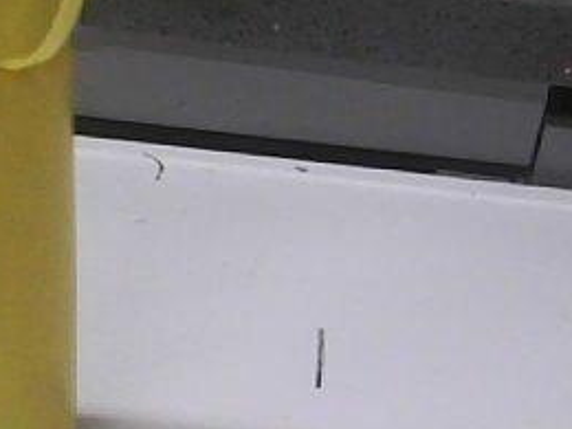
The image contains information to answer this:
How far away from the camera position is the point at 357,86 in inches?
21.10

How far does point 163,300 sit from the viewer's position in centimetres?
42.8

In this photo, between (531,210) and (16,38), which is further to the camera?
(531,210)

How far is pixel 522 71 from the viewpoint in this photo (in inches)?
20.44

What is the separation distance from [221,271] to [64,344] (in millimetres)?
157

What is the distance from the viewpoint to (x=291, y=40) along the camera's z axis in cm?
51.8

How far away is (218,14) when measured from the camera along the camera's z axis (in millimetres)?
515

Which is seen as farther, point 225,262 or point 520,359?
point 225,262

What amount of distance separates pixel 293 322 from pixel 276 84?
0.15 meters

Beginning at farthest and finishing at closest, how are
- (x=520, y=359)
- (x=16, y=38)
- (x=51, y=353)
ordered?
(x=520, y=359), (x=51, y=353), (x=16, y=38)

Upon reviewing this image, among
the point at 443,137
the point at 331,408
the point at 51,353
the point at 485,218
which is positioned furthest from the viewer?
the point at 443,137

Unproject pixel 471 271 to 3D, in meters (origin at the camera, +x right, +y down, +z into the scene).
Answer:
(0.082, 0.025, 0.472)

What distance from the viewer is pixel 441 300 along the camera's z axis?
0.45 metres

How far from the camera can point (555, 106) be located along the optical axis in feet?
1.77

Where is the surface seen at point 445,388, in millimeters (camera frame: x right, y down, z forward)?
(59, 64, 395)

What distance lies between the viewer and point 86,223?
47.4cm

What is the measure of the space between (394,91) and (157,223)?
139 millimetres

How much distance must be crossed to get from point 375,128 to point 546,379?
0.18 metres

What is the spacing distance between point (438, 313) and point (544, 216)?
0.369ft

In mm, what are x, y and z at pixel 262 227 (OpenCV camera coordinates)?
(-10, 6, 486)

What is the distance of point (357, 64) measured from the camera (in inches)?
20.80

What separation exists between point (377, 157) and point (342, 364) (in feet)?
0.59
